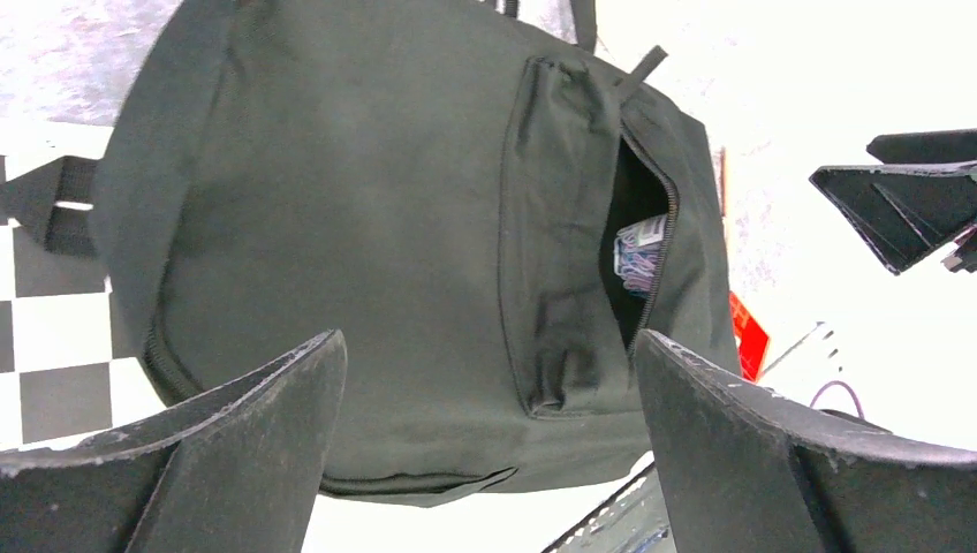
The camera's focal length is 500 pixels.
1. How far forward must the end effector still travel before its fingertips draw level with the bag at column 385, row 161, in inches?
About 6 in
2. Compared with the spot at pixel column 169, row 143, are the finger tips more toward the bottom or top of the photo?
Bottom
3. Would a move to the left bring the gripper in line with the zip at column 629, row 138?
Nope
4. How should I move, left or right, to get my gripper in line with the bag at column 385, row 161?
Left
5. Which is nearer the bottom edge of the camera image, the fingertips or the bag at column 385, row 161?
The fingertips
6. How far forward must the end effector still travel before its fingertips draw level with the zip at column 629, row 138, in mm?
About 175 mm
